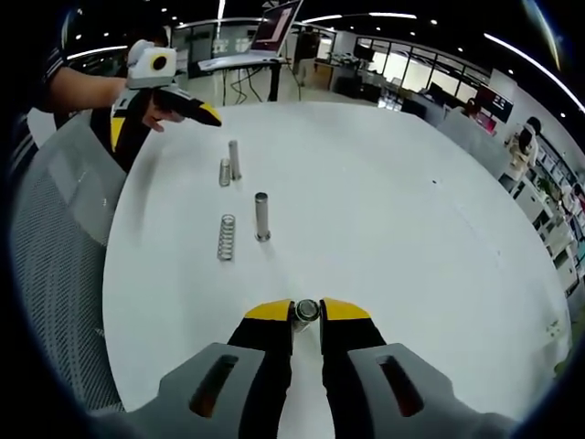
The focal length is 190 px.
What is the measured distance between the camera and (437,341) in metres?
0.133

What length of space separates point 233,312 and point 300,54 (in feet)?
17.467

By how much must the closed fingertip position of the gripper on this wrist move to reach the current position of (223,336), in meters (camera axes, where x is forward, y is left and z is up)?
(0.004, 0.068, -0.038)

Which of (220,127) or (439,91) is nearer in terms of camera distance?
(220,127)

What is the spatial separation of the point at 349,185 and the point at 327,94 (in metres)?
4.623

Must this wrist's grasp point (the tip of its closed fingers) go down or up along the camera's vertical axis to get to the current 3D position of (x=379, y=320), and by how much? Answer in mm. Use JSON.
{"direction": "down", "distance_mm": 37}

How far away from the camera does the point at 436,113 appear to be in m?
3.033

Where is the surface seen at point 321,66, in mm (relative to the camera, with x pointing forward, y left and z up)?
(3746, -518, 3725)

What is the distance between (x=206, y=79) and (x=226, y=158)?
4956 mm

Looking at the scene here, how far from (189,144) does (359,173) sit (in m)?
0.334

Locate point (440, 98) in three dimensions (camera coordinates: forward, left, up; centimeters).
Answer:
(302.8, -329.7, 278.0)

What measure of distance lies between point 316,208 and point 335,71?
16.782 feet

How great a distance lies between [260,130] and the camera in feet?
1.273

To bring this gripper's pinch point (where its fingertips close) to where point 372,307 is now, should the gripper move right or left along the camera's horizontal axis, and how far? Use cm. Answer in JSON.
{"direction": "right", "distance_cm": 6.5}

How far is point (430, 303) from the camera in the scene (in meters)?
0.166

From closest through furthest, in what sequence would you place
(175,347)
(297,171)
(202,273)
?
1. (175,347)
2. (202,273)
3. (297,171)

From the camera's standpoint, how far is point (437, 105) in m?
2.971

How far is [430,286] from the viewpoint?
0.181m

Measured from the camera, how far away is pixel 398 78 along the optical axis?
3.790 metres

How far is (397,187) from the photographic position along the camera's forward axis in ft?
0.996

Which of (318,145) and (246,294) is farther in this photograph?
(318,145)

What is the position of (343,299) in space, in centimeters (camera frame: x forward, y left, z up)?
(16.6, -4.0, -7.8)

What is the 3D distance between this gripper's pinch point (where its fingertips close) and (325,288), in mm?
52

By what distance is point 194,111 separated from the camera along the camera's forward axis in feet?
0.728

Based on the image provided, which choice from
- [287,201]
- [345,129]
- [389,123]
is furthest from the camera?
[389,123]

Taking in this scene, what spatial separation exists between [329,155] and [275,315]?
0.307 m
